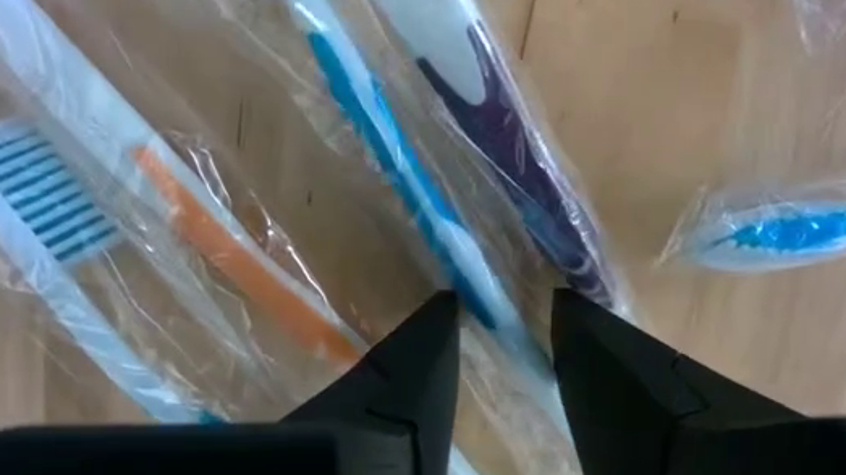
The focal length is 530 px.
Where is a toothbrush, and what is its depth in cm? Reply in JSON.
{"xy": [780, 236], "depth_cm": 9.8}
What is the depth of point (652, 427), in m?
0.06
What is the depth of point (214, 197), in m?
0.10
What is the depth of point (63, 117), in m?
0.09
